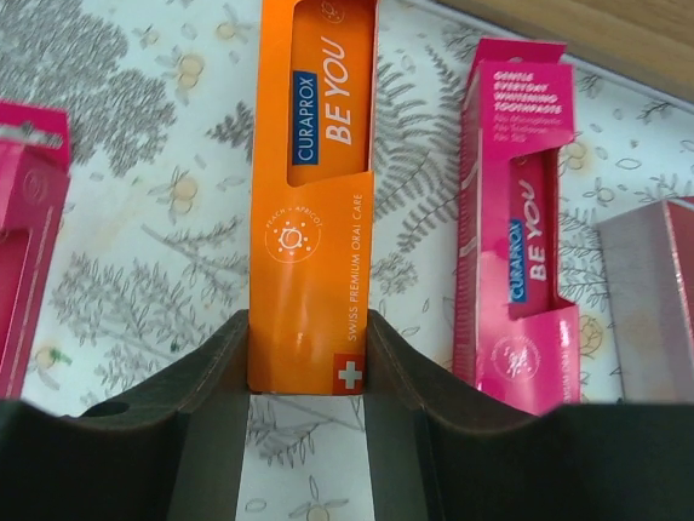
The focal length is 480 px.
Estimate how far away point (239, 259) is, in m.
0.21
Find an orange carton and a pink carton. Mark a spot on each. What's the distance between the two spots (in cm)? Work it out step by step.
Orange carton: at (313, 183), depth ≈ 13.5 cm
Pink carton: at (514, 322), depth ≈ 16.9 cm
Difference across the image ≈ 8.4 cm
Depth difference = 16.9 - 13.5 = 3.4 cm
Straight-line distance = sqrt(difference across the image^2 + depth difference^2) = sqrt(8.4^2 + 3.4^2) = 9.1 cm
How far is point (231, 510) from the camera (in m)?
0.10
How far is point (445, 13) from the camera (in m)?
0.23
